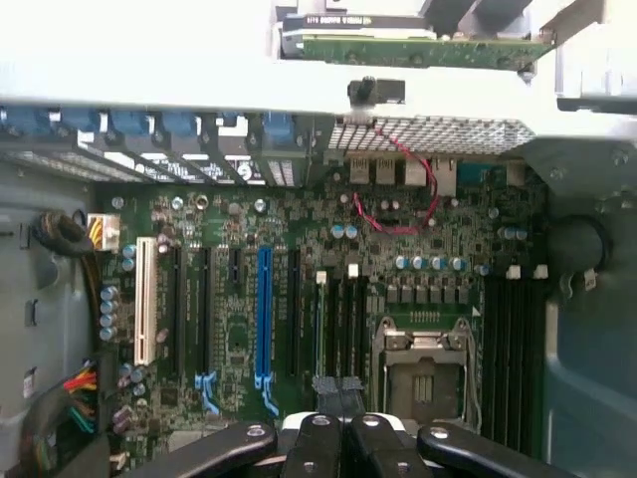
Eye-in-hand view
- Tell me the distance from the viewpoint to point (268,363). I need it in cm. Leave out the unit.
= 27.5
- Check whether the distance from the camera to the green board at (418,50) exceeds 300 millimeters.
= No
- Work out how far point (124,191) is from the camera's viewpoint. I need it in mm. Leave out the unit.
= 278
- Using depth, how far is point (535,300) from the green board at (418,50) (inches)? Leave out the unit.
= 7.7
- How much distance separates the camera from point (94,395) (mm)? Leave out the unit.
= 253
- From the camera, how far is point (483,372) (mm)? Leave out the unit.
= 288
